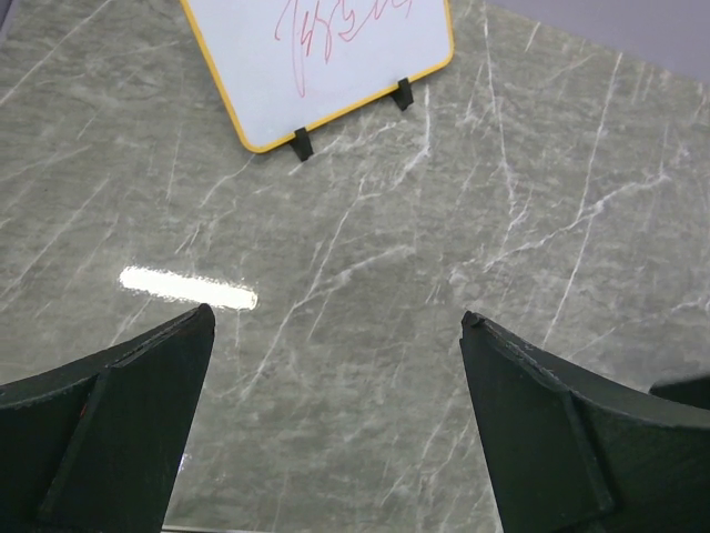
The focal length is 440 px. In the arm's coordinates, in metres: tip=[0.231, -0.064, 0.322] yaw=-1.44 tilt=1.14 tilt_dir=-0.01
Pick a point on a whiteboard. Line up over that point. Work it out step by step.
Whiteboard: at (294, 63)
Going straight down, the gripper lands at: (260, 356)
Gap right in the image ≈ 0.010 m
Gap up in the image ≈ 0.295 m
Image right, in the arm's axes = (cos(yaw), sin(yaw)) = (cos(-1.44), sin(-1.44)) = (0.130, -0.991)
Image up, in the arm's axes = (-sin(yaw), cos(yaw)) = (0.991, 0.130)
Move = gap right × image right + gap up × image up = 0.010 × (0.130, -0.991) + 0.295 × (0.991, 0.130) = (0.294, 0.028) m
Goal = tip + move = (0.231, -0.064) + (0.294, 0.028) = (0.525, -0.036) m
Length of the move = √(0.294² + 0.028²) = 0.295 m
Lined up before the move (within 0.02 m)? 0.295 ≥ 0.02, so no
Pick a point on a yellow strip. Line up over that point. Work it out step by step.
Yellow strip: at (391, 89)
Going straight down, the gripper lands at: (260, 356)
Gap right in the image ≈ 0.131 m
Gap up in the image ≈ 0.316 m
Image right, in the arm's axes = (cos(yaw), sin(yaw)) = (cos(-1.44), sin(-1.44)) = (0.130, -0.991)
Image up, in the arm's axes = (-sin(yaw), cos(yaw)) = (0.991, 0.130)
Move = gap right × image right + gap up × image up = 0.131 × (0.130, -0.991) + 0.316 × (0.991, 0.130) = (0.330, -0.089) m
Goal = tip + move = (0.231, -0.064) + (0.330, -0.089) = (0.561, -0.153) m
Length of the move = √(0.330² + (-0.089)²) = 0.342 m
Lined up before the move (within 0.02 m)? 0.342 ≥ 0.02, so no
